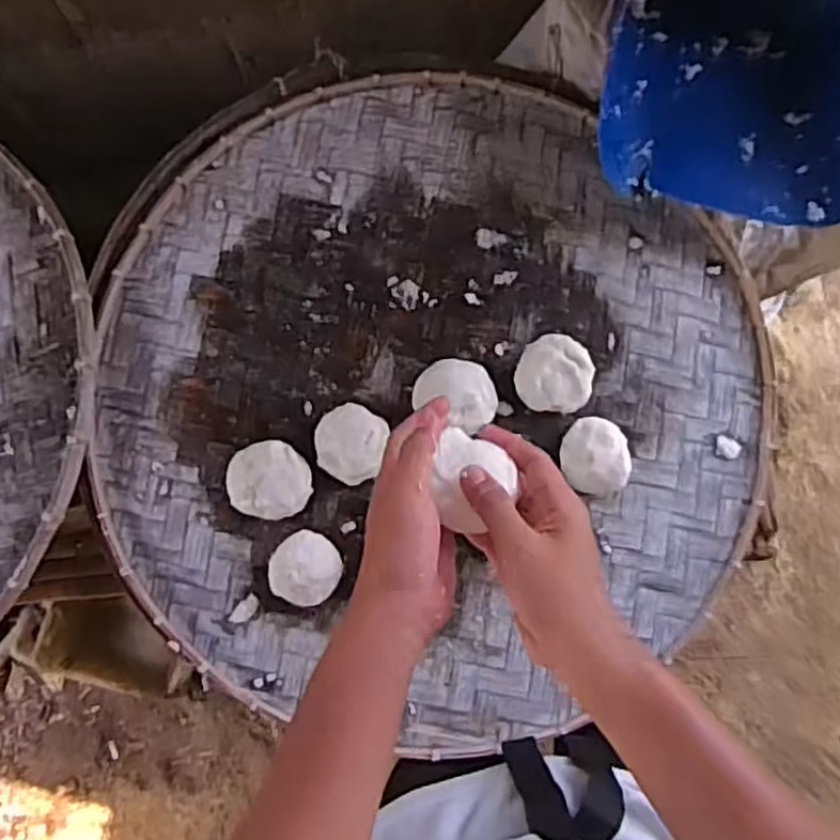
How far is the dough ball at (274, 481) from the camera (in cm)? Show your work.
Edges: (225, 480), (312, 480)
Real size ≈ 9.0 cm
Size in the image = 312 − 225 = 87 px
Focal length ≈ 760 px
Depth = focal length × real size ÷ size in the image = 760 × 9.0 ÷ 87 = 78.6 cm
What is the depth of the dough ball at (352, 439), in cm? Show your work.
Edges: (352, 402), (352, 486)
Real size ≈ 8.8 cm
Size in the image = 486 − 402 = 84 px
Depth = focal length × real size ÷ size in the image = 760 × 8.8 ÷ 84 = 79.6 cm
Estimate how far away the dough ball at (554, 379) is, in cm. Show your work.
Edges: (513, 374), (595, 374)
Real size ≈ 8.4 cm
Size in the image = 595 − 513 = 82 px
Depth = focal length × real size ÷ size in the image = 760 × 8.4 ÷ 82 = 77.9 cm
